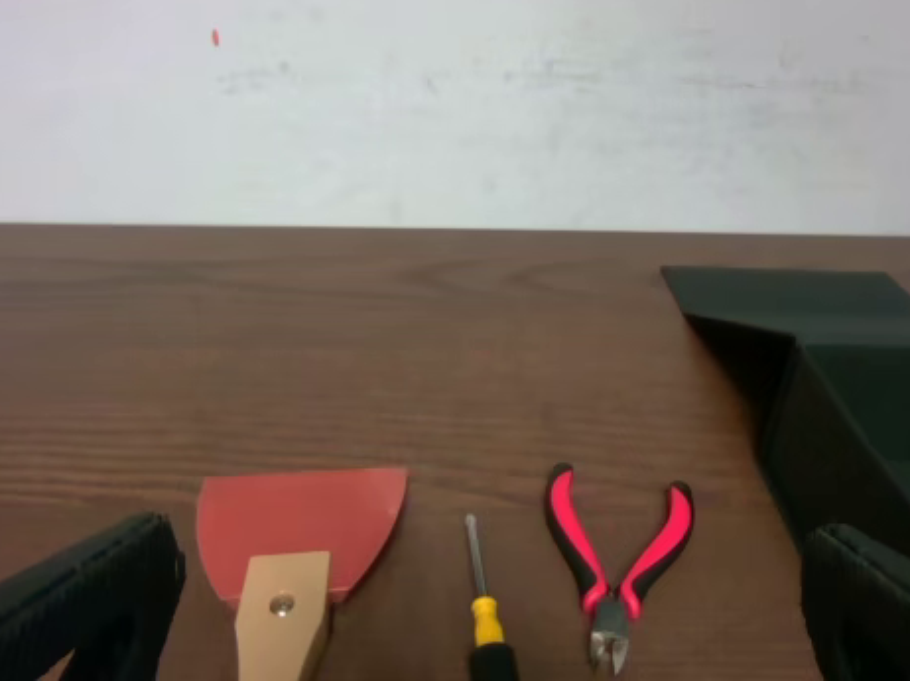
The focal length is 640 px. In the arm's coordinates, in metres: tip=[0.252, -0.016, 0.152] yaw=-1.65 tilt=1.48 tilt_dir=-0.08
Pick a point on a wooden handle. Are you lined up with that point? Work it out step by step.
Wooden handle: at (282, 611)
Where the gripper would land, going straight down: below the image
Offset right in the image: about -0.081 m
Offset up in the image: about 0.096 m
Image right, in the arm's axes = (cos(yaw), sin(yaw)) = (cos(-1.65), sin(-1.65)) = (-0.079, -0.997)
Image up, in the arm's axes = (-sin(yaw), cos(yaw)) = (0.997, -0.079)
Move = offset right * image right + offset up * image up = -0.081 * (-0.079, -0.997) + 0.096 * (0.997, -0.079) = (0.102, 0.073) m
Goal = tip + move = (0.252, -0.016) + (0.102, 0.073) = (0.354, 0.057) m
Length of the move = sqrt(0.102^2 + 0.073^2) = 0.125 m
Lined up (within 0.02 m)? 0.125 >= 0.02, so no
